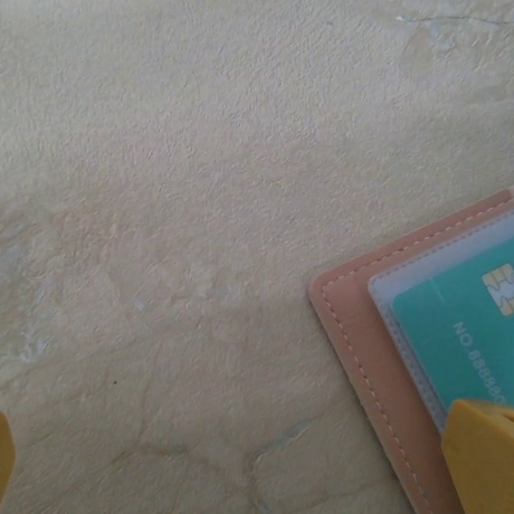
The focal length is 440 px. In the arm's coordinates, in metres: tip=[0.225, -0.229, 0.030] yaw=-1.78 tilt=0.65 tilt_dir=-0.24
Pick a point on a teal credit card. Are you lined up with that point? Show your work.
Teal credit card: pixel (489, 326)
Where the gripper would land if it went straight down: (221, 413)
Gap right in the image ≈ 0.064 m
Gap up in the image ≈ 0.022 m
Image right, in the arm's axes = (cos(yaw), sin(yaw)) = (cos(-1.78), sin(-1.78)) = (-0.208, -0.978)
Image up, in the arm's axes = (-sin(yaw), cos(yaw)) = (0.978, -0.208)
Move = gap right × image right + gap up × image up = 0.064 × (-0.208, -0.978) + 0.022 × (0.978, -0.208) = (0.008, -0.067) m
Target = tip + move = (0.225, -0.229) + (0.008, -0.067) = (0.233, -0.296) m
Distance to move = √(0.008² + (-0.067)²) = 0.067 m
Lined up (within 0.02 m)? 0.067 ≥ 0.02, so no
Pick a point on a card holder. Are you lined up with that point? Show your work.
Card holder: pixel (408, 435)
Where the gripper would land if it went straight down: (221, 413)
Gap right in the image ≈ 0.046 m
Gap up in the image ≈ -0.005 m
Image right, in the arm's axes = (cos(yaw), sin(yaw)) = (cos(-1.78), sin(-1.78)) = (-0.208, -0.978)
Image up, in the arm's axes = (-sin(yaw), cos(yaw)) = (0.978, -0.208)
Move = gap right × image right + gap up × image up = 0.046 × (-0.208, -0.978) + (-0.005) × (0.978, -0.208) = (-0.014, -0.044) m
Target = tip + move = (0.225, -0.229) + (-0.014, -0.044) = (0.211, -0.273) m
Distance to move = √((-0.014)² + (-0.044)²) = 0.046 m
Lined up (within 0.02 m)? 0.046 ≥ 0.02, so no
